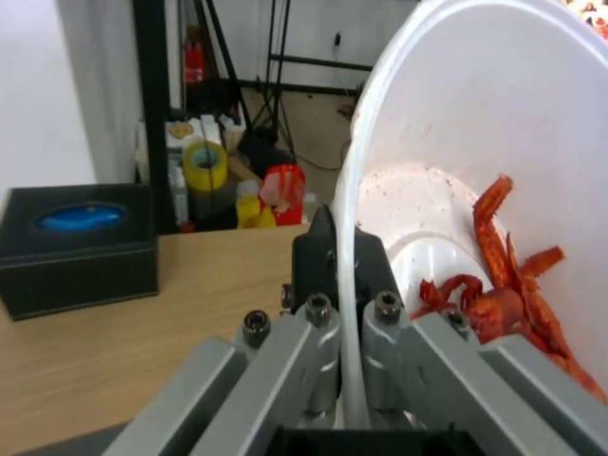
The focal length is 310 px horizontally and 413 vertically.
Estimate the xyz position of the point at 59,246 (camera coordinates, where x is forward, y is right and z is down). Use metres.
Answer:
(0.434, -0.351, 0.020)

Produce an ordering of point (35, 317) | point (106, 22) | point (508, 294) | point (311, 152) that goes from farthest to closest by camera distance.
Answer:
point (311, 152) > point (106, 22) > point (35, 317) > point (508, 294)

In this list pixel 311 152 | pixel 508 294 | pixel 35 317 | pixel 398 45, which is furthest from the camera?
pixel 311 152

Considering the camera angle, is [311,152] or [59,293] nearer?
[59,293]

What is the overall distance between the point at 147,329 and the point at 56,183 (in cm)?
23.9

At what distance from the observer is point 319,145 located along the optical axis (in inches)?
96.20

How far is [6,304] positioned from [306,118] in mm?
2384

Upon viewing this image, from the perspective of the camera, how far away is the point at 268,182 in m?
1.547

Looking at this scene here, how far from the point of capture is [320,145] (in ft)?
7.975

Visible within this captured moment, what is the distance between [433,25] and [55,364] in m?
0.552

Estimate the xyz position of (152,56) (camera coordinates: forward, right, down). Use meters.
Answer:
(0.552, -0.276, -0.234)

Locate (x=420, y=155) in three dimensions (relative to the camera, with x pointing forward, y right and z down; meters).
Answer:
(0.217, 0.083, -0.039)

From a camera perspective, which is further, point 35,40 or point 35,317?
point 35,317

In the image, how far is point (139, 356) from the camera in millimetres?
462

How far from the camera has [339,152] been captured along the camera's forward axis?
96.83 inches

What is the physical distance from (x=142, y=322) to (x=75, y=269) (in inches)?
4.43

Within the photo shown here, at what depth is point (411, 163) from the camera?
8.54 inches

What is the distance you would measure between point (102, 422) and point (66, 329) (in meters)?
0.136

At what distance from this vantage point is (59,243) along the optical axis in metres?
0.436

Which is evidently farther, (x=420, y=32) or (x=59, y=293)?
(x=59, y=293)

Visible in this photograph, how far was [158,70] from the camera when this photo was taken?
0.569 m

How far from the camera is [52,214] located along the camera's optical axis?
46.2cm

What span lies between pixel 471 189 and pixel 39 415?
54.0 centimetres
